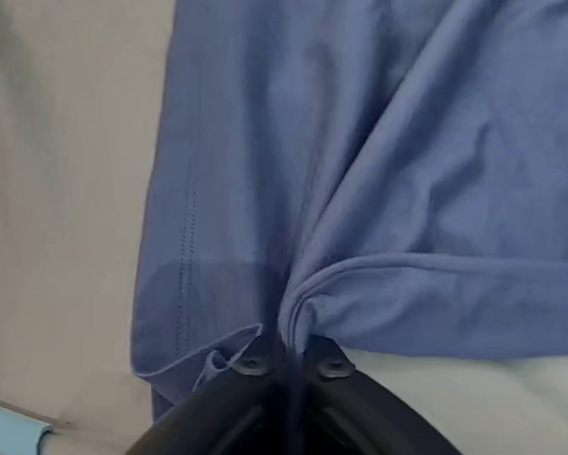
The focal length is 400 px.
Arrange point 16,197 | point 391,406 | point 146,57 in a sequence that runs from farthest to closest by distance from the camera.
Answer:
point 146,57 → point 16,197 → point 391,406

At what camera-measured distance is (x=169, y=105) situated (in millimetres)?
175

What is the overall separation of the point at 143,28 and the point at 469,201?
183 millimetres

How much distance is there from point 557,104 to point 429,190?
0.384ft

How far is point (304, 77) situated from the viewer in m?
0.188

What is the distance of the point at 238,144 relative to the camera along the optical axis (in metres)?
0.168

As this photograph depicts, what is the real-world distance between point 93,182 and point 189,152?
4.5 cm

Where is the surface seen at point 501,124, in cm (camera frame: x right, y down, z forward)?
(11.6, -5.2, 19.0)

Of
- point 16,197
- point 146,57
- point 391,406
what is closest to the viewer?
point 391,406

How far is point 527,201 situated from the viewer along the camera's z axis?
17.8 centimetres

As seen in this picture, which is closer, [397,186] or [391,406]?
[391,406]

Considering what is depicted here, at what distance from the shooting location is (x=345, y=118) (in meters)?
0.174

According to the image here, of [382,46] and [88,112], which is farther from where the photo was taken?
[382,46]

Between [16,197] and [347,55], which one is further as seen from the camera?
[347,55]

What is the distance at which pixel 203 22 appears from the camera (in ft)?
0.620

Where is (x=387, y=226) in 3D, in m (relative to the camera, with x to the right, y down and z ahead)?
(0.043, 0.000, 0.165)

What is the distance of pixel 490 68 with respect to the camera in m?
0.200

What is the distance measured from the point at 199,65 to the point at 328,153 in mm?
76

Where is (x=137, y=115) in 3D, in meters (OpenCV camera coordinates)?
(-0.068, -0.049, 0.173)

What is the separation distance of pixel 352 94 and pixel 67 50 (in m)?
0.146

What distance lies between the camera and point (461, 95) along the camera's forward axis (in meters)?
0.192

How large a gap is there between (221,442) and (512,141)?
0.644ft

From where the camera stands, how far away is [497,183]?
18.0 centimetres
